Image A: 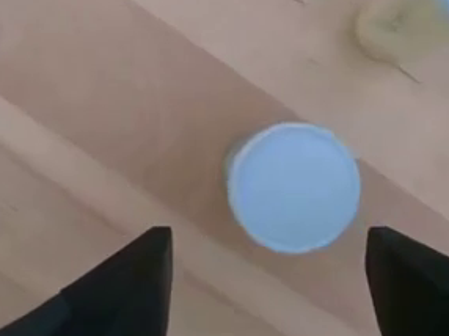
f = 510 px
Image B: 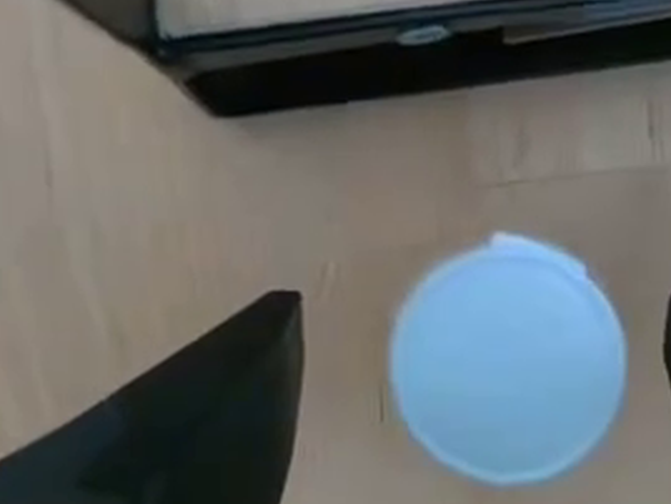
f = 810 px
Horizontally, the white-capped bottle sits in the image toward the right.
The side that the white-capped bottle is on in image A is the right.
